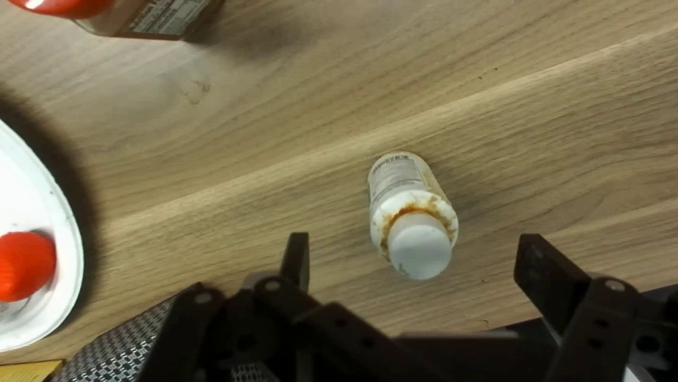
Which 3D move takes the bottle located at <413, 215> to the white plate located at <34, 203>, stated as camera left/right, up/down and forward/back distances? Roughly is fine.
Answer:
247 millimeters to the left, 3 millimeters up and 104 millimeters forward
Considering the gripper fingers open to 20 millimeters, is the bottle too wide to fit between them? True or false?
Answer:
true
